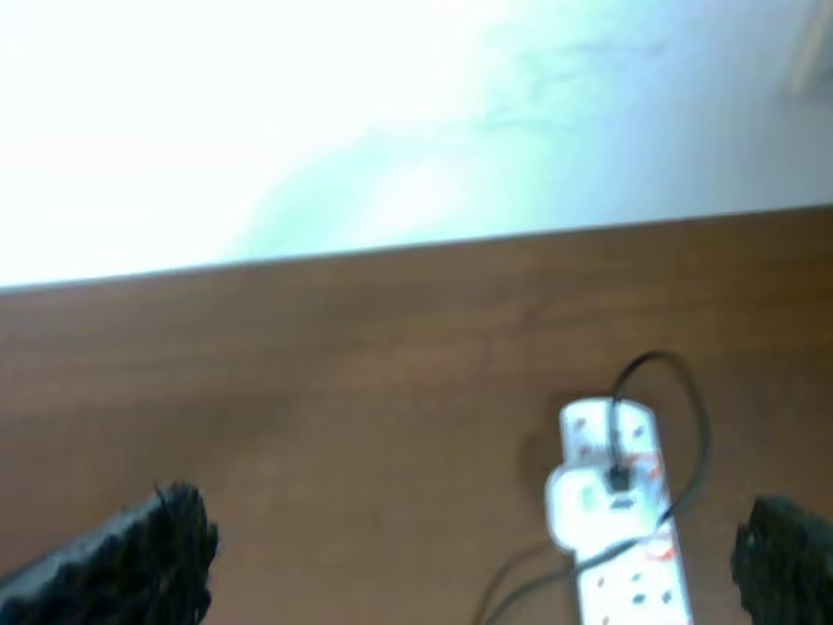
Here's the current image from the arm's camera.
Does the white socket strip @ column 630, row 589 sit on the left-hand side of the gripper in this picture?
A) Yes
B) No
B) No
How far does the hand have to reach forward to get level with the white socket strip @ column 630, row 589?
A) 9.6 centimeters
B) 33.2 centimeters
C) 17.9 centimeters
C) 17.9 centimeters
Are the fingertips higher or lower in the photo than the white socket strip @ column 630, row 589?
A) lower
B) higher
B) higher
